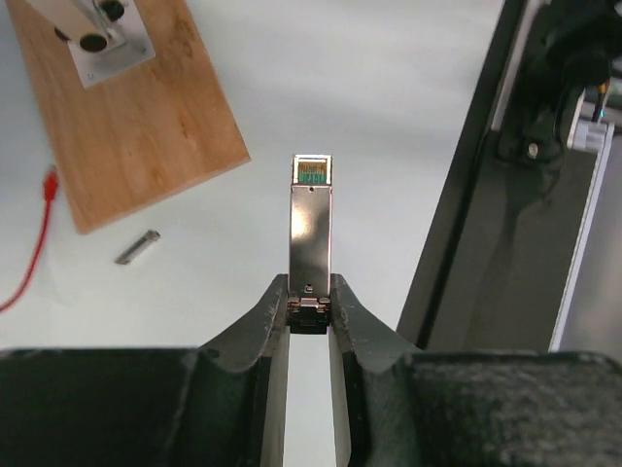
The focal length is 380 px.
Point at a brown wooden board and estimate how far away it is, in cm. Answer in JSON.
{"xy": [148, 133], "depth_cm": 45.1}
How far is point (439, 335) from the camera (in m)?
0.401
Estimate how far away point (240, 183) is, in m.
0.445
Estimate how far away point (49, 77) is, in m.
0.475
